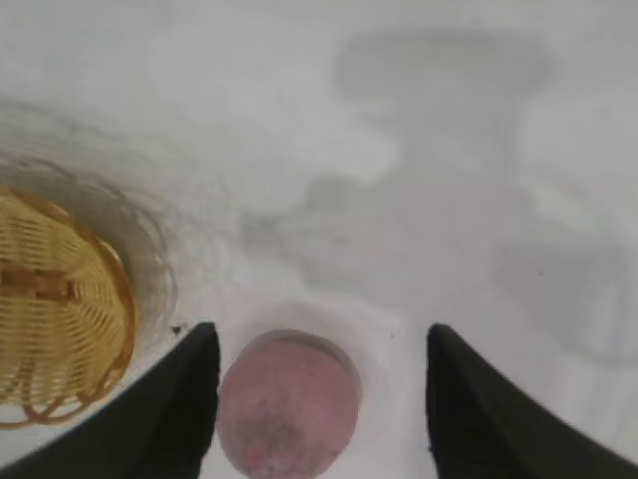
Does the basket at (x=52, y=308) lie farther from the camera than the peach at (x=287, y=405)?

yes

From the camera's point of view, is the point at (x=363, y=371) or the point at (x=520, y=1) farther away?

the point at (x=363, y=371)

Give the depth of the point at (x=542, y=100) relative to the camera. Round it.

about 23 centimetres

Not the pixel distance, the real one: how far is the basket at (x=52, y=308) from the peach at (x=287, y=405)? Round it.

about 14 centimetres

